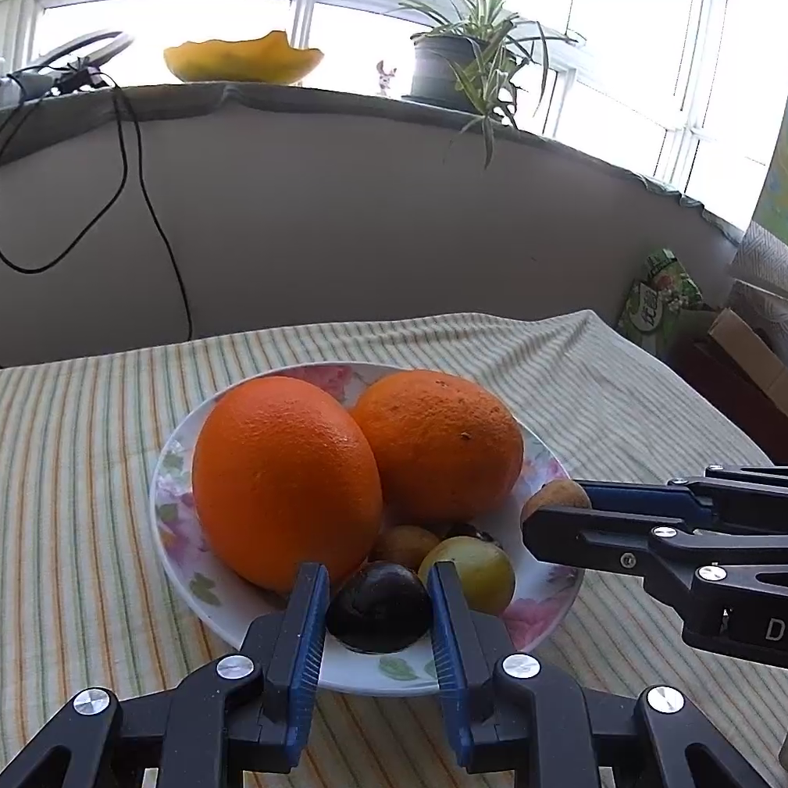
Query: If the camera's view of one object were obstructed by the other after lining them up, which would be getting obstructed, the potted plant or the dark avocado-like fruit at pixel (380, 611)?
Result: the potted plant
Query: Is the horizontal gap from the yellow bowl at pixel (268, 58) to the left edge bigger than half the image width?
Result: no
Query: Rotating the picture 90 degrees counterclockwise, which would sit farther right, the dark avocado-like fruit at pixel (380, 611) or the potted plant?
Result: the dark avocado-like fruit
